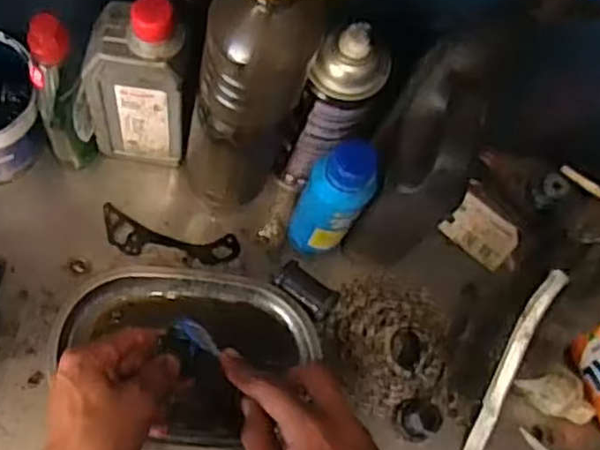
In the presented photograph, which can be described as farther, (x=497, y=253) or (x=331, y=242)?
(x=497, y=253)

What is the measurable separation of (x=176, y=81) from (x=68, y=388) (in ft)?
0.795

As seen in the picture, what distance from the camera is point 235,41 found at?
0.454m

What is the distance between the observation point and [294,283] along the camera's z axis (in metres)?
0.607

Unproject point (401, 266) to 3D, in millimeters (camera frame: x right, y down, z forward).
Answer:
(85, 39, 652)

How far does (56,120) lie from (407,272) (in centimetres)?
33.5

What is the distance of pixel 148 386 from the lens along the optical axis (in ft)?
1.475

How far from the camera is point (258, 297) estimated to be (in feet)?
1.977

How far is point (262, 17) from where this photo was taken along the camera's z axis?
44.4 centimetres

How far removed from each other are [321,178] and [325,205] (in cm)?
2.5

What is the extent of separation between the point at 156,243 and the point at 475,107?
11.27 inches

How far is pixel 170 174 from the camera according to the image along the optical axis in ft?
2.122

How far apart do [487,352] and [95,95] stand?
377 millimetres

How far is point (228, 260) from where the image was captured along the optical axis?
24.91 inches

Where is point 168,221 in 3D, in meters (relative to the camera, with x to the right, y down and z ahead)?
(-0.124, -0.003, 0.638)

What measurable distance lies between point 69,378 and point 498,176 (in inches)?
17.92

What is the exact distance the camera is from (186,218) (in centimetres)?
64.1

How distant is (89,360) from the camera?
0.442 metres

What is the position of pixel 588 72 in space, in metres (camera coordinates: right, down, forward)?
(0.224, -0.119, 0.636)
